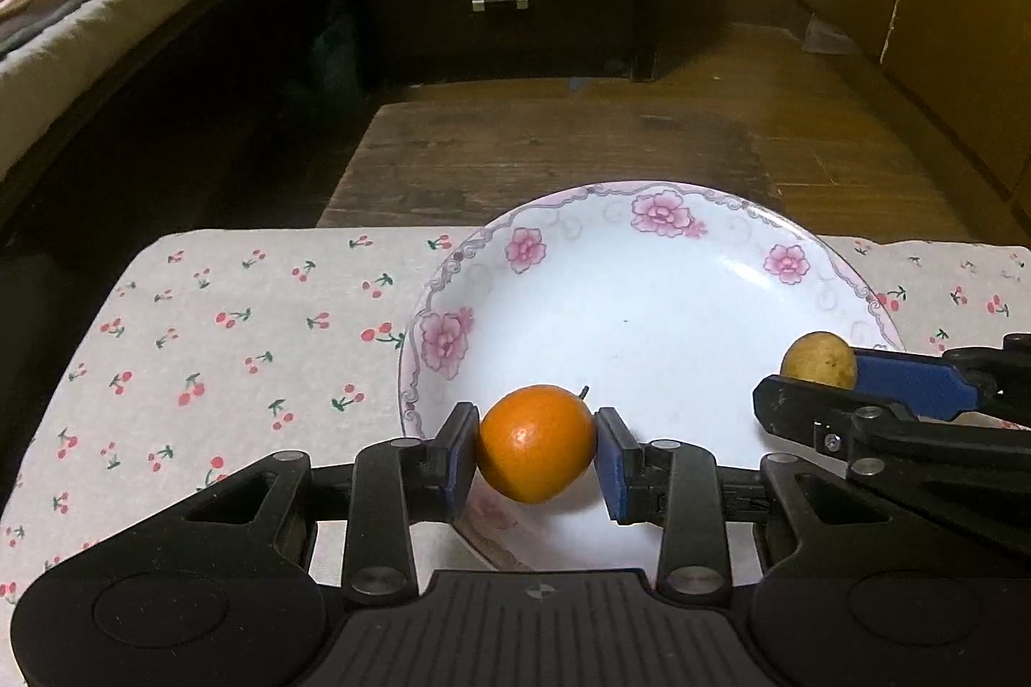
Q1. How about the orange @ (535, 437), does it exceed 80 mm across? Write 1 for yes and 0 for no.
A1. 0

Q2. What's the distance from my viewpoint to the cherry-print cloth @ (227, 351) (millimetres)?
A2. About 216 mm

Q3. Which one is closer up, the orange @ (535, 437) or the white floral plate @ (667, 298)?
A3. The orange

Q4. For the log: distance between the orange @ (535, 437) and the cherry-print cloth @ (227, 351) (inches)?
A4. About 6.5 in

